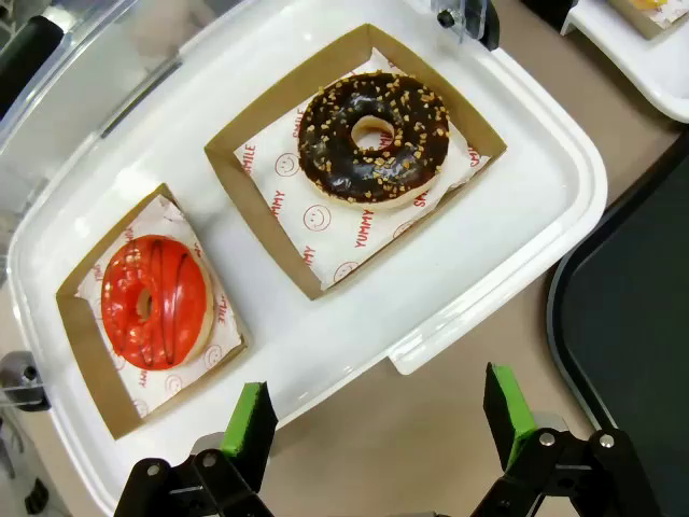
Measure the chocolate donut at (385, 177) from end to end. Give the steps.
Physical size ~ 8.8 cm
Edge pixels: (300, 126), (447, 150)
Size in the image = sqrt((447 - 300)**2 + (150 - 126)**2) = 149 px
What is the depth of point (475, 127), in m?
0.22
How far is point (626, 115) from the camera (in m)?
0.22
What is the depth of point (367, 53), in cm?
24.2
